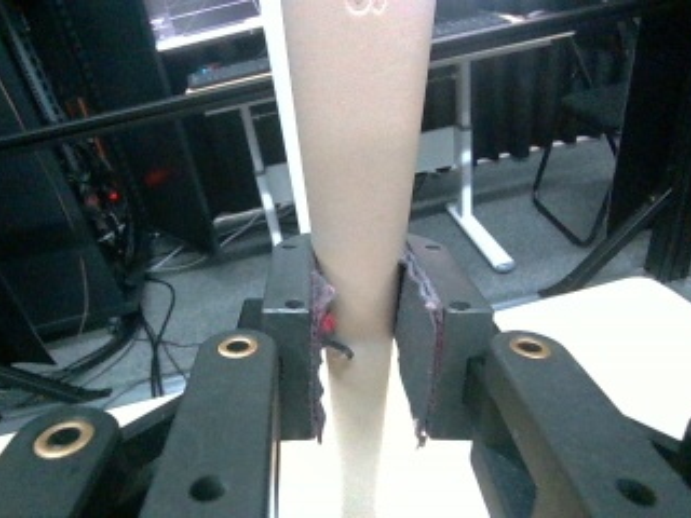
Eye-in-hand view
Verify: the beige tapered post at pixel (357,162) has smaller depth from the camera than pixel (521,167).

Yes

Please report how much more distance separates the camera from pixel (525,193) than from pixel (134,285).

Looks like 49 cm.

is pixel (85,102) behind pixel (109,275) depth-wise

Yes

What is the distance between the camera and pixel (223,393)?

The depth is 6 cm.

